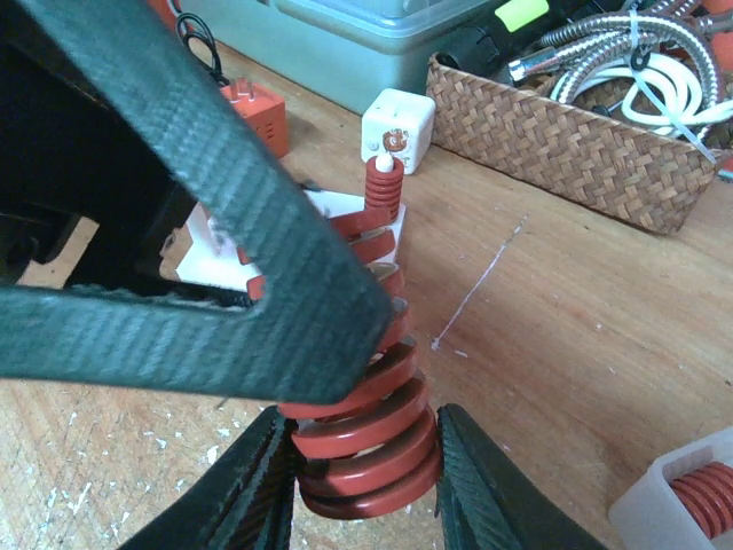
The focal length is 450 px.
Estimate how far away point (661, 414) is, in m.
0.288
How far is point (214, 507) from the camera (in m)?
0.056
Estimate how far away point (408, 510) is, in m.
0.248
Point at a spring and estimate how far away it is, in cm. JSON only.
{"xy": [370, 449], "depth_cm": 7.8}
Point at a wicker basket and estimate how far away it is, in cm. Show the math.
Position in the image: (643, 178)
Endpoints: (427, 88), (698, 196)
Size in the image = sqrt((698 - 427)**2 + (196 - 88)**2) = 292 px
Actual size ~ 24.9 cm
Distance from the camera = focal length * actual size / size in the image = 450 * 24.9 / 292 = 38.4 cm
